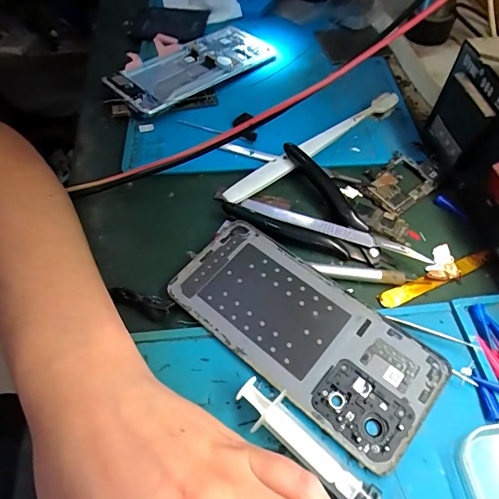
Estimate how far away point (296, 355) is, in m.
0.223
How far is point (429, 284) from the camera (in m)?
0.251
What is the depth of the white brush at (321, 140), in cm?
31.0
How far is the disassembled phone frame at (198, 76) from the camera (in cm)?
38.0
